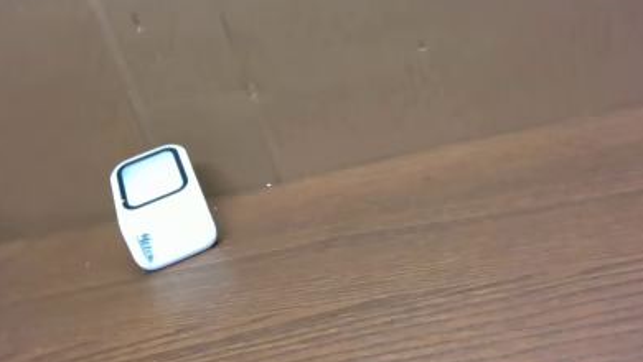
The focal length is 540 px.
What's the depth of the surface at (183, 361) in this frame in inches? Just the number.
Answer:
15.6
At what distance from the camera does the surface at (567, 361) appear in inches? Just the number.
Answer:
12.2
Between the surface at (622, 206) and the surface at (567, 361), what's the distance in inches? Just the number.
Answer:
6.6
Tell me the distance between the surface at (124, 333) and the surface at (609, 287). [inches] Just the number.
Answer:
14.8
What's the z-distance of the surface at (622, 206) from the camera in inches? Just the number.
Answer:
16.8
Depth-wise, the surface at (50, 27) or the surface at (609, 287): which comes first?
Answer:
surface at (609, 287)
Are the camera and the surface at (459, 287) less than 40 in apart? Return a boolean.
Answer:
True
